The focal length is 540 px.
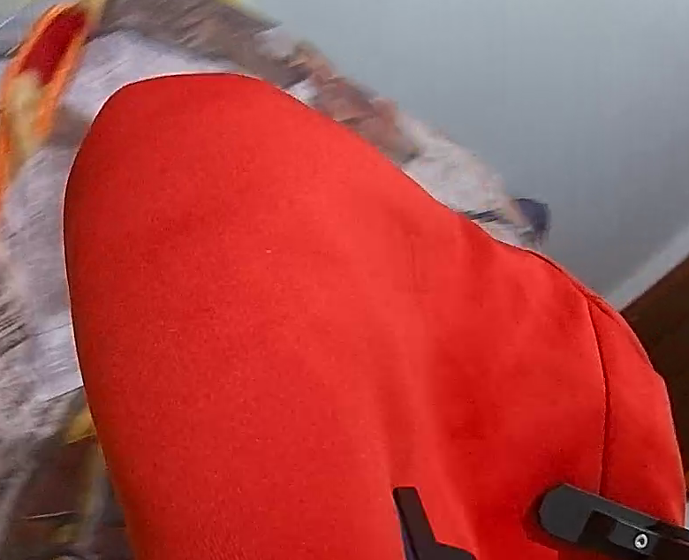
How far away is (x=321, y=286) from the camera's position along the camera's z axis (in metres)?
0.099

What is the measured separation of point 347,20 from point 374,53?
0.389 feet

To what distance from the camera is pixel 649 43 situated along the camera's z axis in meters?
1.332

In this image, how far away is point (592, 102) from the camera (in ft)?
4.856

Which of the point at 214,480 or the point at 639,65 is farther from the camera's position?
the point at 639,65

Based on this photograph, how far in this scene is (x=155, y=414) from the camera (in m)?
0.076

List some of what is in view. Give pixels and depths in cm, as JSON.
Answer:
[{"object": "large red garment", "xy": [309, 347], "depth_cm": 8.9}]

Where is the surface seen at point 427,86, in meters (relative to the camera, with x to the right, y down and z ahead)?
(0.226, -0.525, 1.380)

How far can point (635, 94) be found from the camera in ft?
4.821

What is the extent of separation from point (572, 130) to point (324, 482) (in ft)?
5.646

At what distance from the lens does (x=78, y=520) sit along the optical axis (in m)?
0.234

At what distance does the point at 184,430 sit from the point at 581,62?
1622mm

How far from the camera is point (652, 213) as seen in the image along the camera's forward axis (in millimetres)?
1883

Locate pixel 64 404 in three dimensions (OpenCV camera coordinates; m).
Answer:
(-0.164, 0.069, 0.280)

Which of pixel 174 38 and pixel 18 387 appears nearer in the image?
pixel 18 387

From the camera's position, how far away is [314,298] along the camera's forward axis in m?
0.096

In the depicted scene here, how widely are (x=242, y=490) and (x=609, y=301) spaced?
246.4cm

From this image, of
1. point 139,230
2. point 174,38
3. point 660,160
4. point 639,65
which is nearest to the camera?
point 139,230
